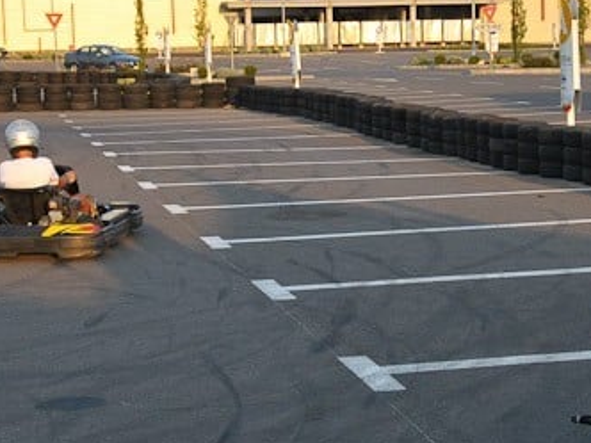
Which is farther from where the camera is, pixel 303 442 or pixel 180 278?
pixel 180 278

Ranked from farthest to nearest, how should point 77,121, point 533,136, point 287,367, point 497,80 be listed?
point 497,80, point 77,121, point 533,136, point 287,367

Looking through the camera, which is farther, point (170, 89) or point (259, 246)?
point (170, 89)

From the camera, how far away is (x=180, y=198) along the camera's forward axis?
16215 millimetres

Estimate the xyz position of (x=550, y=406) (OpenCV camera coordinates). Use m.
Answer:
(1.30, 0.95, 6.80)

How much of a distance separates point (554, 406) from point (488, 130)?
12094 millimetres

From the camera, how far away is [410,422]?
21.8ft

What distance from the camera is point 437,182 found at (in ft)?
55.5

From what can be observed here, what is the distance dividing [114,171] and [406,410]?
13.4m

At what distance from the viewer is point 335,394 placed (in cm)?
722

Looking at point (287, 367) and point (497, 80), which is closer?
point (287, 367)

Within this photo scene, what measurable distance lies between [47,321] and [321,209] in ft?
19.1

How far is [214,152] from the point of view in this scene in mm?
22299

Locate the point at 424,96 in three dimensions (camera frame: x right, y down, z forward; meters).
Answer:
(3.37, -3.25, 35.03)

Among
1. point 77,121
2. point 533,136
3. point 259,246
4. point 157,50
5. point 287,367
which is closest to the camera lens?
point 287,367

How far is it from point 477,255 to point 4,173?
433 centimetres

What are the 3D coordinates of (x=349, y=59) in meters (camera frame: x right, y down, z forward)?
(2.77, -8.23, 68.50)

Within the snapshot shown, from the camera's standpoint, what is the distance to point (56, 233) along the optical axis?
1174 centimetres

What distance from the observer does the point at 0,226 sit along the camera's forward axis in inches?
471

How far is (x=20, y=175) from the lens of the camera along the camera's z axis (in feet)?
40.0

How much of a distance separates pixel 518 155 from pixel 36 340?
10.1 meters

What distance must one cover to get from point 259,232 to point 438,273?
2897mm

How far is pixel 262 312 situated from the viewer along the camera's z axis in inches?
371
